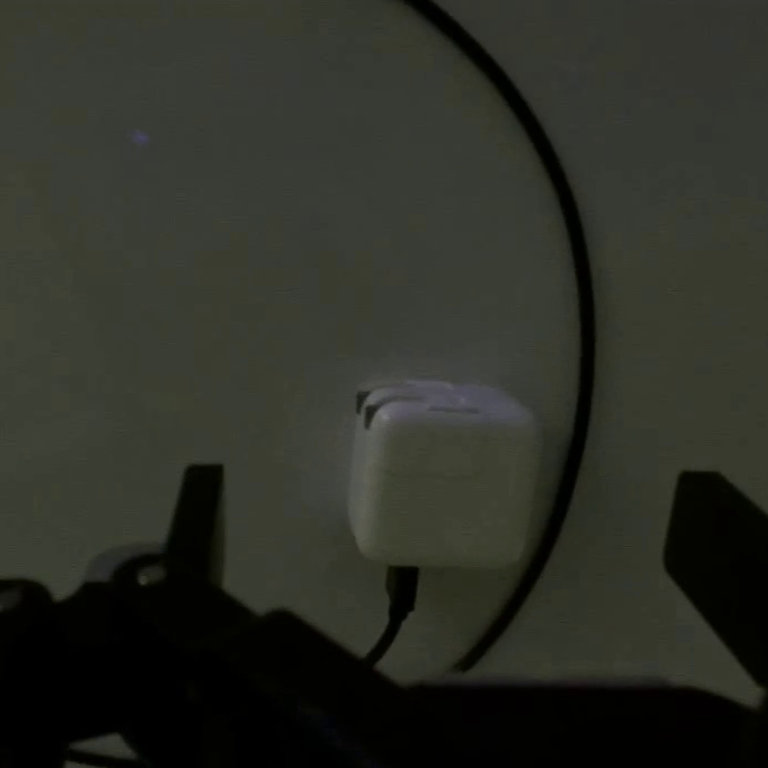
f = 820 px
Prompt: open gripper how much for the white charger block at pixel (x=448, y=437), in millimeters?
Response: 52 mm

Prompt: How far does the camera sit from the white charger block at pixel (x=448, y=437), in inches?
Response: 8.8 in

